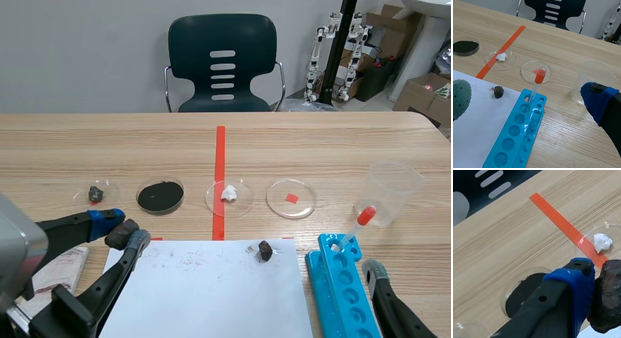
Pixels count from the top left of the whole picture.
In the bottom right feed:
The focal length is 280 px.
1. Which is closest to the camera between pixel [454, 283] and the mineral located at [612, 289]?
the mineral located at [612, 289]
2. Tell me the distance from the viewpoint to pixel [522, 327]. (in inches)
3 inches
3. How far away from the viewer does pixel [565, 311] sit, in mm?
113 millimetres
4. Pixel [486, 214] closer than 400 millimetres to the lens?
no
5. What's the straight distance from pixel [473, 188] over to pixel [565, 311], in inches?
44 inches
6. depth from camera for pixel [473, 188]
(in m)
1.18 metres
